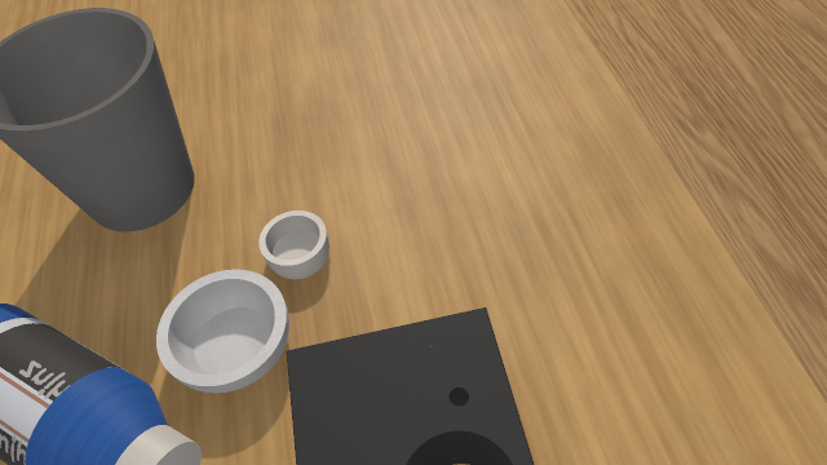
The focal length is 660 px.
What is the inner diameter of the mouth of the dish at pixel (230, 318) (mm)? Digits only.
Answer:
45
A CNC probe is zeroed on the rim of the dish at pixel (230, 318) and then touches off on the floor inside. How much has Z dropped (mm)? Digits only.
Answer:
16
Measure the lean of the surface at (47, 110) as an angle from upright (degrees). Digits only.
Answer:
9
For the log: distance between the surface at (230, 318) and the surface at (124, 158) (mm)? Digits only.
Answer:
83
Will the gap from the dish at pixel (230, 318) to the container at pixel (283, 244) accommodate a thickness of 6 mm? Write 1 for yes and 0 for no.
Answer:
1
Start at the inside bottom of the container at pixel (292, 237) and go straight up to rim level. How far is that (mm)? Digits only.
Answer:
10
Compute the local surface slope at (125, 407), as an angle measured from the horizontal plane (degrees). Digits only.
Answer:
45
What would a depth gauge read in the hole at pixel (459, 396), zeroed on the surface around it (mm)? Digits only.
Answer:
5
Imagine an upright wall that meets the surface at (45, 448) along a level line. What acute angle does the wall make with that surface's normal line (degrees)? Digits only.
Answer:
32
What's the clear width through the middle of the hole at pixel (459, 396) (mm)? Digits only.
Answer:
7
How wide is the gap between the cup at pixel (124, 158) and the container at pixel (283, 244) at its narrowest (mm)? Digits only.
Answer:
54
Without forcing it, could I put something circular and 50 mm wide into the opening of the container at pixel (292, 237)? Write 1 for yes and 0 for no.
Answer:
0
